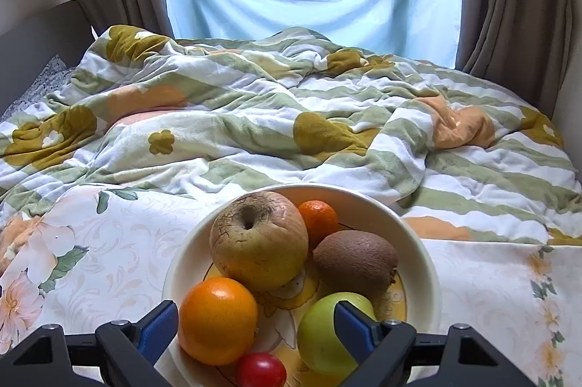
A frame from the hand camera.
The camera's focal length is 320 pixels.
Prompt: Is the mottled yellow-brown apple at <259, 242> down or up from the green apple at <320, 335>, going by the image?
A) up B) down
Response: A

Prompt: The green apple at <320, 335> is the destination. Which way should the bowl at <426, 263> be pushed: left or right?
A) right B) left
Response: B

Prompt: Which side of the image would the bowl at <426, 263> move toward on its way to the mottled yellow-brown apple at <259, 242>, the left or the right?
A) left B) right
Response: A

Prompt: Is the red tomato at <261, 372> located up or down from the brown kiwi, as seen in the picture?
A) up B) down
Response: B

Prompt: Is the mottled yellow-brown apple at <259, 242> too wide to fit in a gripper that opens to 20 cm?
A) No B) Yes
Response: A

